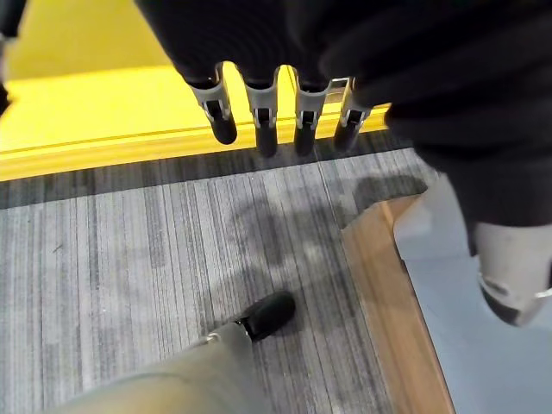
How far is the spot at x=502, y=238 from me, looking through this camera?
7.4 cm
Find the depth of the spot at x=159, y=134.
39.1 cm
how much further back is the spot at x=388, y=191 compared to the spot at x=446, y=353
28.1 cm
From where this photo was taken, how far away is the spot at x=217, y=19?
6.0 cm
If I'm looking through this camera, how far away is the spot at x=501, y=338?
26.6 cm
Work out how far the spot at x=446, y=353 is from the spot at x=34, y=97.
66.8 cm
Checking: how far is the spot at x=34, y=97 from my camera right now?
38.6 cm
